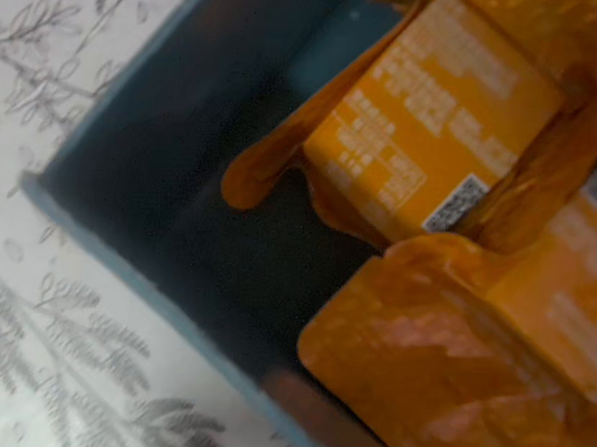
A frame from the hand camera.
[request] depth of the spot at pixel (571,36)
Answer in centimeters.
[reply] 9.8
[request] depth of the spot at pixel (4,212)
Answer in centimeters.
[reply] 11.9
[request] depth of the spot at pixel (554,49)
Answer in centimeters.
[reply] 9.9
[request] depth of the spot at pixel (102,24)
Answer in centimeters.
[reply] 12.6
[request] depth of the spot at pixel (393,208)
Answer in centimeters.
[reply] 9.5
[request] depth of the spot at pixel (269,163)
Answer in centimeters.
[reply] 10.7
